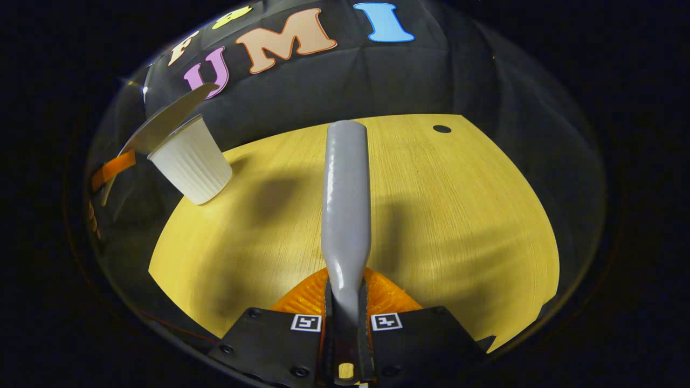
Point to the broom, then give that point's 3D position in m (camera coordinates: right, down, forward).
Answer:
[345, 199], at (0.001, -0.006, 0.107)

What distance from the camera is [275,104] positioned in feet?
1.234

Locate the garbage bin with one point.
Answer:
(191, 161)

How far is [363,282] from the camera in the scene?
0.335ft

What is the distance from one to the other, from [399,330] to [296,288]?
0.069 m

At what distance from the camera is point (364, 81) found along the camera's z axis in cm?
32.6

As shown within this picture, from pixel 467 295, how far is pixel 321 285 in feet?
0.479

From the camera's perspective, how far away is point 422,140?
0.970 ft

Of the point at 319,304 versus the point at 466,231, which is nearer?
the point at 319,304

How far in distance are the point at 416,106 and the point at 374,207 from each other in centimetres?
38.5

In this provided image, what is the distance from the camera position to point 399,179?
242 mm

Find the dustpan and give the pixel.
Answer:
(167, 121)

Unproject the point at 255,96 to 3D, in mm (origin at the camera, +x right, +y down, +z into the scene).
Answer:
(-239, -346, 346)

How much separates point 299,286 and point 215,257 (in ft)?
0.679

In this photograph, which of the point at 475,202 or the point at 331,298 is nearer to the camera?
the point at 331,298

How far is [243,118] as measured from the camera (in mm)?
402

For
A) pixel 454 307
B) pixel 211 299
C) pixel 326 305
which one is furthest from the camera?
pixel 211 299

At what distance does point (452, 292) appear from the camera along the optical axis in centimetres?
13.0

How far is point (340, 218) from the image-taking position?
10.4 centimetres

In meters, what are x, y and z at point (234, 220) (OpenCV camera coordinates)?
(-0.182, 0.023, 0.255)
